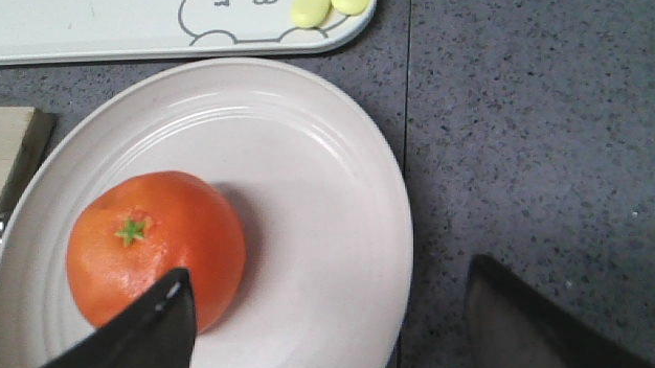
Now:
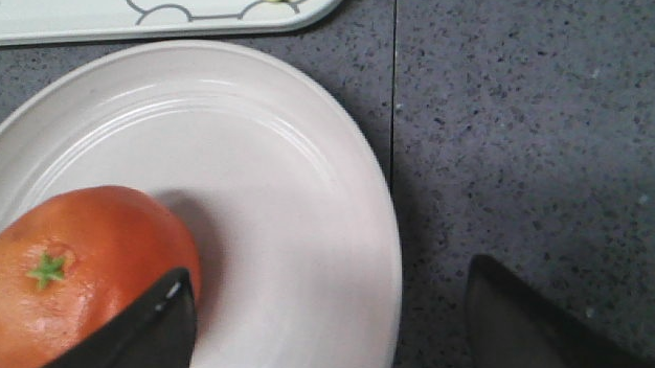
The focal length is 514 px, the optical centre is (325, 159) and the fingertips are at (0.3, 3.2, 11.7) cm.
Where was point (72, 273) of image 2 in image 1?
[151, 234]
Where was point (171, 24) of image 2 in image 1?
[219, 46]
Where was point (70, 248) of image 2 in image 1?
[149, 214]
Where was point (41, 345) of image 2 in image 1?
[125, 290]
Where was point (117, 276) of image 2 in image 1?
[186, 238]
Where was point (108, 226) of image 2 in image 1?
[178, 199]
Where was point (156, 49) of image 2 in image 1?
[208, 65]
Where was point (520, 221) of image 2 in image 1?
[512, 210]
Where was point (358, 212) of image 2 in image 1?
[377, 199]
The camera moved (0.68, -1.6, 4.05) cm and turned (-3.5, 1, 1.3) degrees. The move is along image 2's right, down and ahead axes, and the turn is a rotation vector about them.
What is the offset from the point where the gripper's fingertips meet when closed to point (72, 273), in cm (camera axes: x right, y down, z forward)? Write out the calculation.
Same point in image 1: (151, 234)
Lens distortion: small
Without the rotation = (151, 234) rotated by (3.5, -1, -1.3) degrees = (144, 207)
Disparity in x = 144 − 72 = 72 px
Pixels from centre = 144 − 325 = -181 px
Depth = (focal length × move right − pixels from centre × move ahead) / disparity = (514 × 0.68 − (-181) × 4.05) / 72 = (349.52 − (-733.05)) / 72 = 1082.57 / 72 = 15.0 cm
Right of the camera = (x − centre x) × depth / focal length = (72 − 325) × 15.0 / 514 = -7.4 cm
Down from the camera = (y − centre y) × depth / focal length = (273 − 159) × 15.0 / 514 = 3.3 cm
Offset = (right, down, depth) − fingertips = (-7.4, 3.3, 15.0) − (0.3, 3.2, 11.7) = (-7.7, 0.1, 3.3) cm
If I closed now, would that point be between the fingertips? no
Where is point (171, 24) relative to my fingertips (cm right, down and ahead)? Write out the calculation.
Same point in image 1: (219, 46)
Lens distortion: small
Without the rotation = (219, 46) rotated by (3.5, -1, -1.3) degrees = (205, 15)
Disparity in x = 205 − 171 = 34 px
Pixels from centre = 205 − 325 = -120 px
Depth = (focal length × move right − pixels from centre × move ahead) / disparity = (514 × 0.68 − (-120) × 4.05) / 34 = (349.52 − (-486)) / 34 = 835.52 / 34 = 24.6 cm
Right of the camera = (x − centre x) × depth / focal length = (171 − 325) × 24.6 / 514 = -7.4 cm
Down from the camera = (y − centre y) × depth / focal length = (24 − 159) × 24.6 / 514 = -6.5 cm
Offset = (right, down, depth) − fingertips = (-7.4, -6.5, 24.6) − (0.3, 3.2, 11.7) = (-7.7, -9.7, 12.9) cm
If I closed now, would that point be between the fingertips? no
